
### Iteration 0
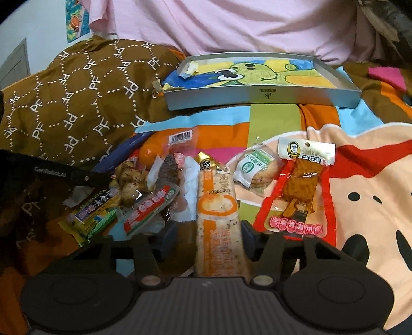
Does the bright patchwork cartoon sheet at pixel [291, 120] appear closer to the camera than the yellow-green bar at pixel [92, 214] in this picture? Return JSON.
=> {"answer": false}
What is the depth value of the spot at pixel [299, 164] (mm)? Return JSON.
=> {"answer_mm": 214}
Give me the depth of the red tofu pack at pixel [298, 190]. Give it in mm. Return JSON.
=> {"answer_mm": 189}
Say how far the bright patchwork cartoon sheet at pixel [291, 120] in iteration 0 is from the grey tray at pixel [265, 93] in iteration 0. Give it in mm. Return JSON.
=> {"answer_mm": 58}
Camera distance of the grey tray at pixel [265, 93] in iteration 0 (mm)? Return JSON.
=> {"answer_mm": 266}

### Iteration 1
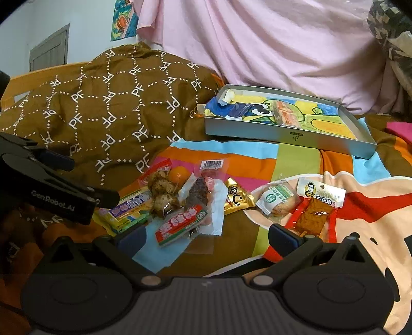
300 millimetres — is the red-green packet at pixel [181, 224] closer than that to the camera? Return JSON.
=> {"answer": true}

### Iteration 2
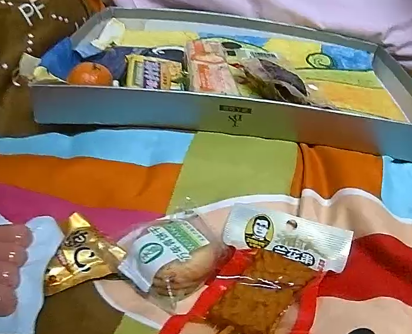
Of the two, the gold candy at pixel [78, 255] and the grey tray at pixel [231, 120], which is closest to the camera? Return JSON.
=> {"answer": "gold candy"}
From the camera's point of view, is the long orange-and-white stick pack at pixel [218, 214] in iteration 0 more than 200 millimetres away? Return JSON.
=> {"answer": false}
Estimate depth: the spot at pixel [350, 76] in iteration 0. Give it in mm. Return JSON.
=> {"answer_mm": 261}

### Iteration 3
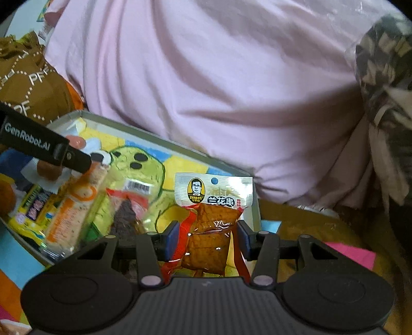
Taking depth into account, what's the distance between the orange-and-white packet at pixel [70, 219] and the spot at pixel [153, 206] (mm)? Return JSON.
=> {"answer_mm": 113}
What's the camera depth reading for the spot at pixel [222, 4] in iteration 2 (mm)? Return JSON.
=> {"answer_mm": 540}
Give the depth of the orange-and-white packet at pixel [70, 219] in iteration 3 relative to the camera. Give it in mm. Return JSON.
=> {"answer_mm": 144}
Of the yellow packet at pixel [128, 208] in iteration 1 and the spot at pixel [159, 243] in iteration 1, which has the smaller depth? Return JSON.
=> {"answer": "spot at pixel [159, 243] in iteration 1"}
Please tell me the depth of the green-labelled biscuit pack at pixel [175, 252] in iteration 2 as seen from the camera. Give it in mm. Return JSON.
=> {"answer_mm": 243}
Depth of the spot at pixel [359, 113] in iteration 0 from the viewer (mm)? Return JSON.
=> {"answer_mm": 237}
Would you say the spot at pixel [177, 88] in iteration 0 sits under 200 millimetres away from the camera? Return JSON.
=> {"answer": false}
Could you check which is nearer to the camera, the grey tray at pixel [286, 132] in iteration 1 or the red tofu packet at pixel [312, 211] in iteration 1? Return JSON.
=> {"answer": "red tofu packet"}
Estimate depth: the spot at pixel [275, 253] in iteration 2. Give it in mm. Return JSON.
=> {"answer_mm": 261}
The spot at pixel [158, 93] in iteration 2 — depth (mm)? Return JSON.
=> {"answer_mm": 325}
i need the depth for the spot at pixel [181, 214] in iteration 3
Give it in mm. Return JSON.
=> {"answer_mm": 246}
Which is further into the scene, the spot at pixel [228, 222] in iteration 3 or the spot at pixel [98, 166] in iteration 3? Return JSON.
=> {"answer": "spot at pixel [98, 166] in iteration 3"}
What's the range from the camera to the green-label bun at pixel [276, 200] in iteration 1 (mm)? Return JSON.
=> {"answer_mm": 236}
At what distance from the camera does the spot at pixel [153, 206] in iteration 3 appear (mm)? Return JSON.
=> {"answer_mm": 239}
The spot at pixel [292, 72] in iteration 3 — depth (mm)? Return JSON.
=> {"answer_mm": 293}
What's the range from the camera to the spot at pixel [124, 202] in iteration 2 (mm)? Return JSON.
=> {"answer_mm": 294}
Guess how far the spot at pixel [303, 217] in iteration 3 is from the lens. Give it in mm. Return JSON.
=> {"answer_mm": 249}
